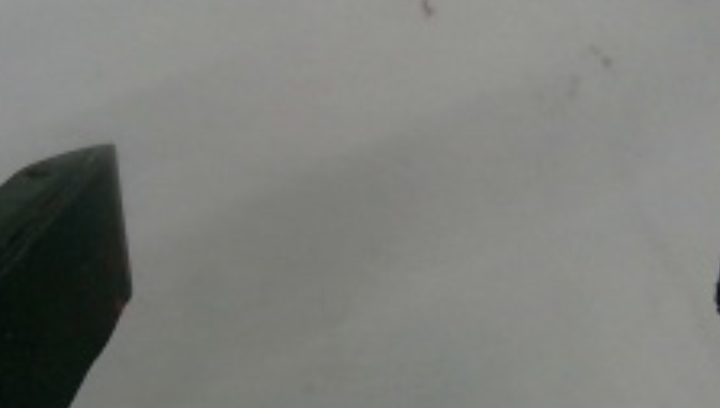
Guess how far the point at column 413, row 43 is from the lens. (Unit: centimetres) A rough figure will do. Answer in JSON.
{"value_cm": 18}
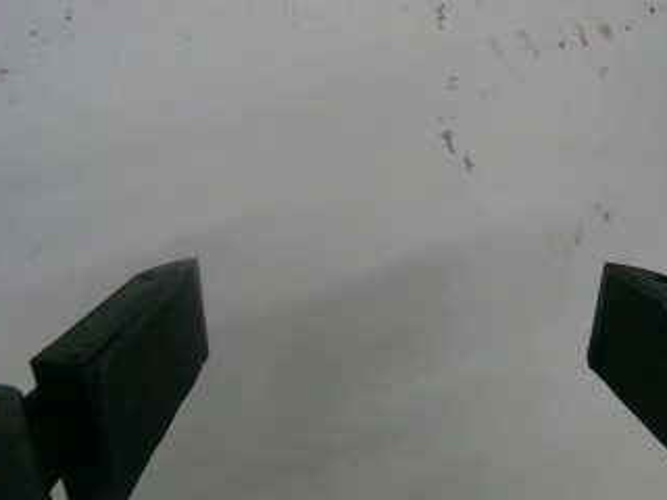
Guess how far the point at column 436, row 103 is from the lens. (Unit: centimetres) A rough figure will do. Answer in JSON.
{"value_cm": 15}
